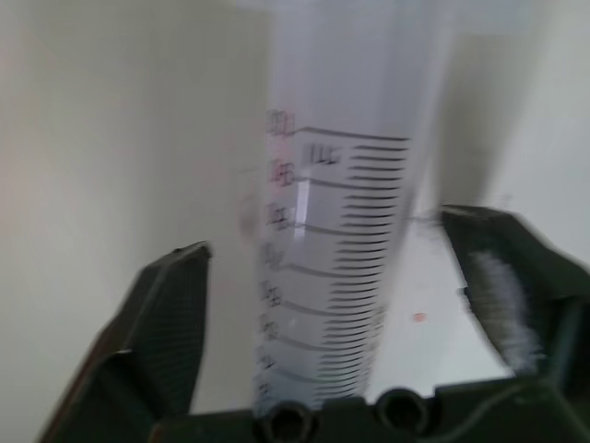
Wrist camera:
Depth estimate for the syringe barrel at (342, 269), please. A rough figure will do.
7 cm

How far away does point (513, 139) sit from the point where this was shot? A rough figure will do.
9 cm

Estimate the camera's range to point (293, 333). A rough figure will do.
8 cm

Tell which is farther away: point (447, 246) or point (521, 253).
point (447, 246)

